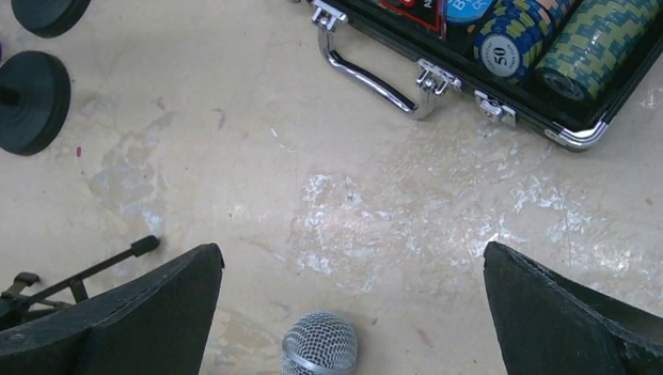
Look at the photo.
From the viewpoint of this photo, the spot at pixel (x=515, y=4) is 26.9 centimeters away.
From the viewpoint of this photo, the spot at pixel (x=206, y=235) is 39.0 centimeters away.
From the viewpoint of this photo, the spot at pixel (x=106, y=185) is 44.4 centimeters away.
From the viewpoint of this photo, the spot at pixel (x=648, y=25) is 24.7 centimeters away.
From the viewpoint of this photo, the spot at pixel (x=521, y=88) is 28.7 centimeters away.
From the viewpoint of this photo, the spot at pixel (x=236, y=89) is 39.9 centimeters away.
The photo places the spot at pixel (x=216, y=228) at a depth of 38.7 centimeters.
